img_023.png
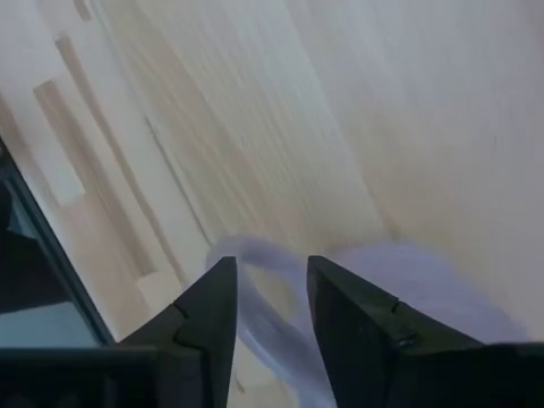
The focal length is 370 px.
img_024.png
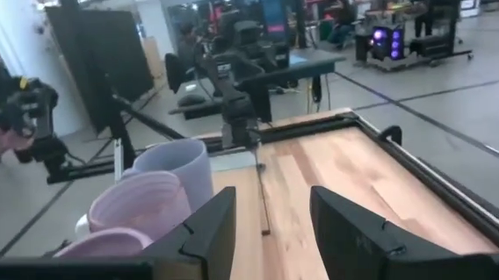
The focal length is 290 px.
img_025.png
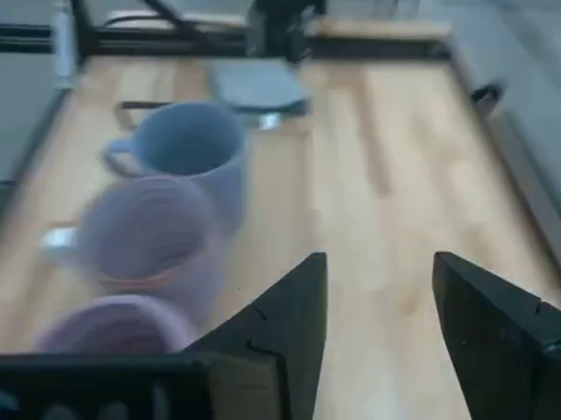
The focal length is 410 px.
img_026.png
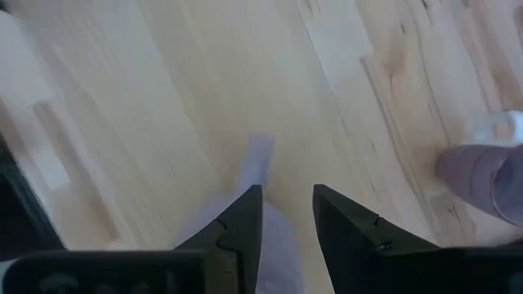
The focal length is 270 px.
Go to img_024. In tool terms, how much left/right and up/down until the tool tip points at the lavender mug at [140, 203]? 11.9 cm left and 10.0 cm down
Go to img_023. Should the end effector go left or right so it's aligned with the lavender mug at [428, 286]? Right
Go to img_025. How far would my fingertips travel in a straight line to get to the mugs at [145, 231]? 23.2 cm
